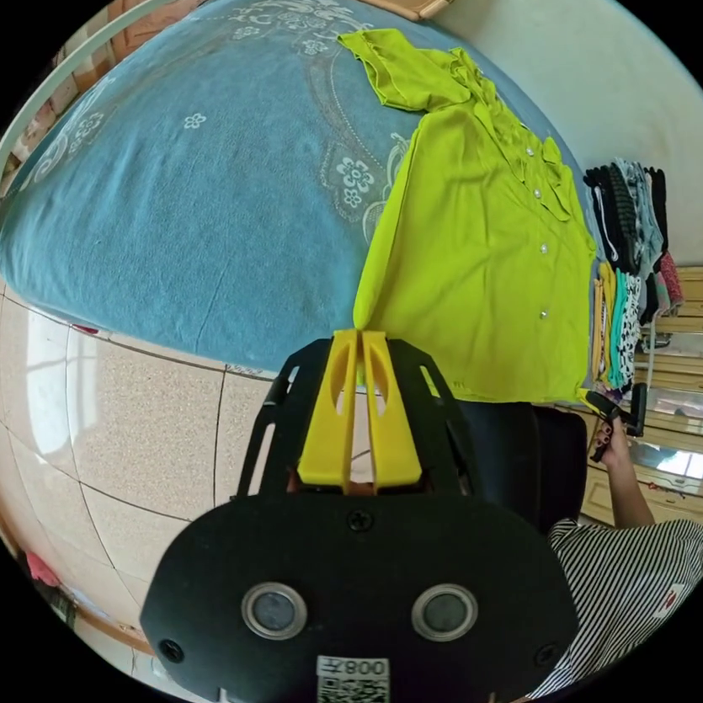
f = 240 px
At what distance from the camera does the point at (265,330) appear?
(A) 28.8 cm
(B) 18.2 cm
B
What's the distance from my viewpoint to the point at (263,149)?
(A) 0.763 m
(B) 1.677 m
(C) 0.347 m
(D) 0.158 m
D
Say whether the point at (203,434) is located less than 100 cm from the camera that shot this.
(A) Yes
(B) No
A
